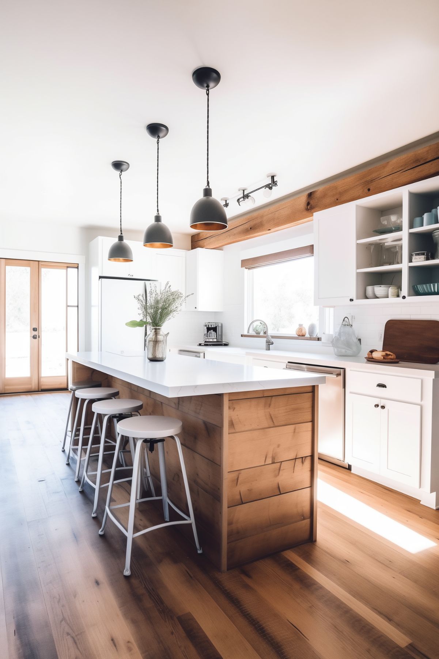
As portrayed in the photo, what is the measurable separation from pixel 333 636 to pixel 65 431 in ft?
9.83

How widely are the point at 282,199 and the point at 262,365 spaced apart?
81.4 inches

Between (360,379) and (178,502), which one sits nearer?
(178,502)

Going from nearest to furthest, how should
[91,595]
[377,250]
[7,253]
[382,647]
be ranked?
[382,647], [91,595], [377,250], [7,253]

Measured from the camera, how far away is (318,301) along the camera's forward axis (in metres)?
4.01

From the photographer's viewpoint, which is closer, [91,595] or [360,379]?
[91,595]

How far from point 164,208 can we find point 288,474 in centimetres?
408

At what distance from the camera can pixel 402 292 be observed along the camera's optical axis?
3.19 metres

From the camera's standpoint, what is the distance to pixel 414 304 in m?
3.46

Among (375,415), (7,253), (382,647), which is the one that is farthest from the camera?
(7,253)

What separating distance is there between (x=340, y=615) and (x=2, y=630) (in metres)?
1.36

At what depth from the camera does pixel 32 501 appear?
2.75 m

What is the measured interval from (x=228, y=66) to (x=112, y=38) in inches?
25.8

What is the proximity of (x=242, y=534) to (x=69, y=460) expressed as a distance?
2.12m

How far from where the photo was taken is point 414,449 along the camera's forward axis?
2793mm

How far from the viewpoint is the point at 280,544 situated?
218cm

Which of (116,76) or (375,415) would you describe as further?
(375,415)

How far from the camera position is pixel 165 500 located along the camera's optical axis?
2.42 m

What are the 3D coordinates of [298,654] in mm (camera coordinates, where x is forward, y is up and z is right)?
(1450, -1174, 284)

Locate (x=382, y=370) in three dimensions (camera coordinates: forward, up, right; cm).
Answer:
(302, -31, 123)

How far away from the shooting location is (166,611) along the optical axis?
1.68 meters

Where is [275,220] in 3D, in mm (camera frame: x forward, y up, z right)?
(4820, 1305, 668)

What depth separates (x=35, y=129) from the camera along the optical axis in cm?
315
